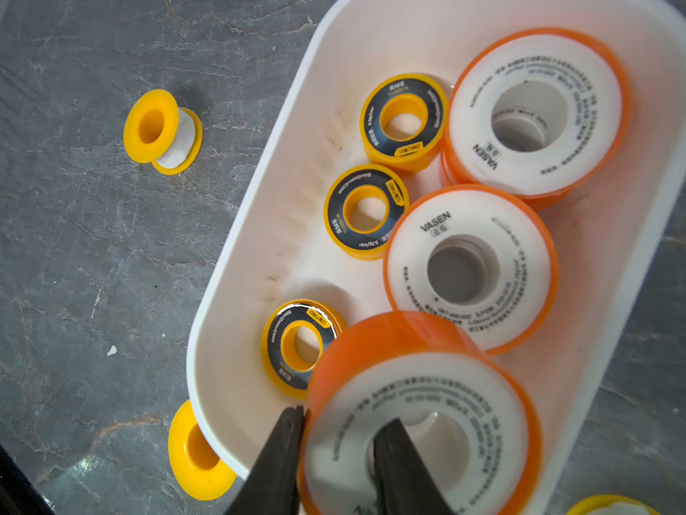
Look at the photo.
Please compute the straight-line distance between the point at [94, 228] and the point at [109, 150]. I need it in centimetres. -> 7.1
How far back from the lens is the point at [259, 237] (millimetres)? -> 162
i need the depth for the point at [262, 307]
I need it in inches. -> 7.4
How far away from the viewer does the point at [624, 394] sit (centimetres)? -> 15.4
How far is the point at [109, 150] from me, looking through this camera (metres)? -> 0.270
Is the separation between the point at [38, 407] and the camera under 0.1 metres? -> no
